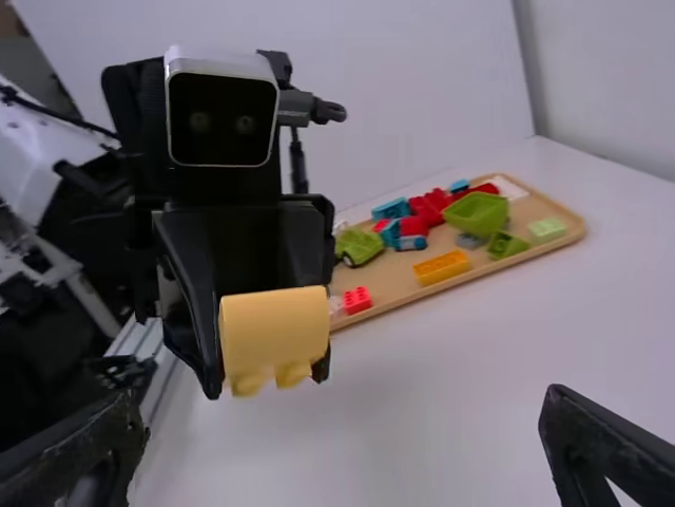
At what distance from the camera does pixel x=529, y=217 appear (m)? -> 0.550 meters
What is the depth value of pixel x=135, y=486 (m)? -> 0.403 meters
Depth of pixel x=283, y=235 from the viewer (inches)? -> 7.4 inches
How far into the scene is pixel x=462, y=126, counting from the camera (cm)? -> 81.1 centimeters
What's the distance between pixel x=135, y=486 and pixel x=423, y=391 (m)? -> 0.297 meters
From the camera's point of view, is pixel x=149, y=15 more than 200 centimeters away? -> no
